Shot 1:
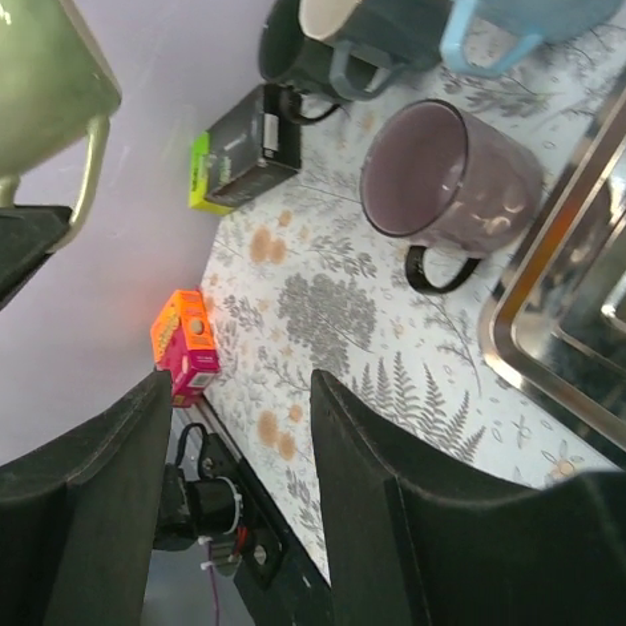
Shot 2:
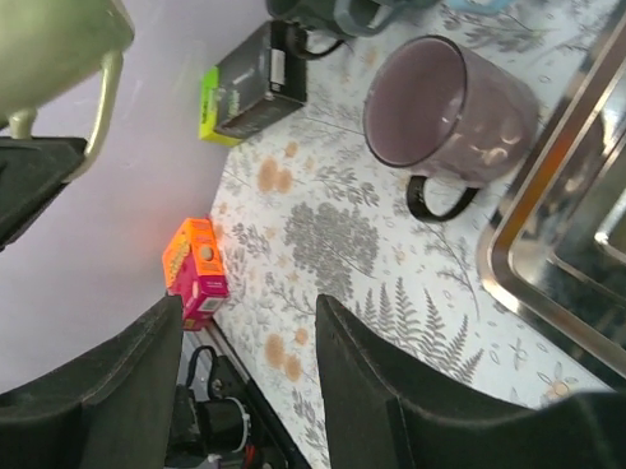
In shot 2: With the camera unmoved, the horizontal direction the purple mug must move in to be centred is left.
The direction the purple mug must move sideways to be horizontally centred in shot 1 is left.
